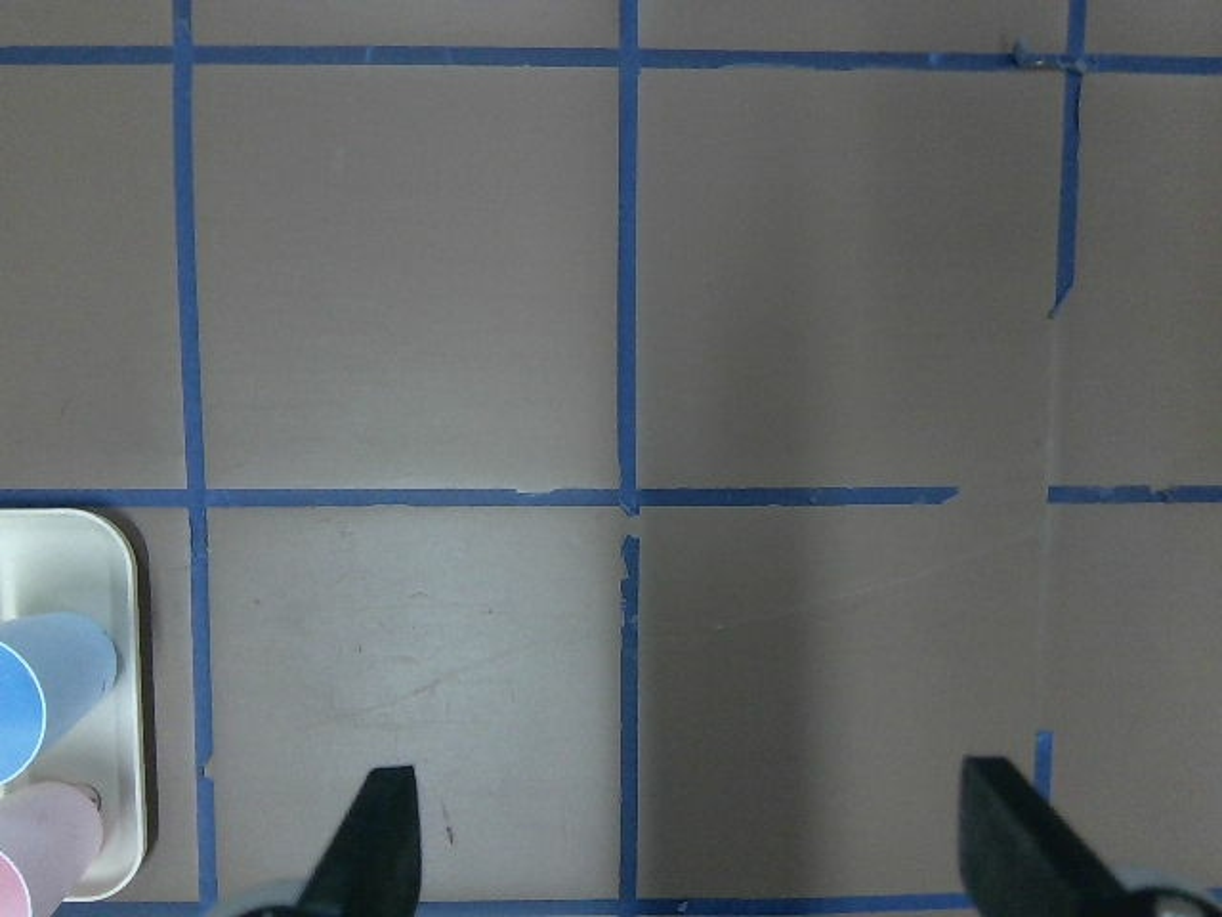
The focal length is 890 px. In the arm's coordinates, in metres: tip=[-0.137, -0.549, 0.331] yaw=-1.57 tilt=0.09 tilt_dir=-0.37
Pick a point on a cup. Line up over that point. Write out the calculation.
Cup: pixel (58, 658)
Going straight down, the gripper lands at: (624, 547)
Error right in the image ≈ -0.284 m
Error up in the image ≈ -0.042 m
Image right, in the arm's axes = (cos(yaw), sin(yaw)) = (cos(-1.57), sin(-1.57)) = (0.001, -1.000)
Image up, in the arm's axes = (-sin(yaw), cos(yaw)) = (1.000, 0.001)
Move = error right * image right + error up * image up = -0.284 * (0.001, -1.000) + (-0.042) * (1.000, 0.001) = (-0.042, 0.284) m
Goal = tip + move = (-0.137, -0.549) + (-0.042, 0.284) = (-0.179, -0.265) m
Length of the move = sqrt((-0.042)^2 + 0.284^2) = 0.287 m
Lined up before moving (within 0.02 m)? 0.287 >= 0.02, so no
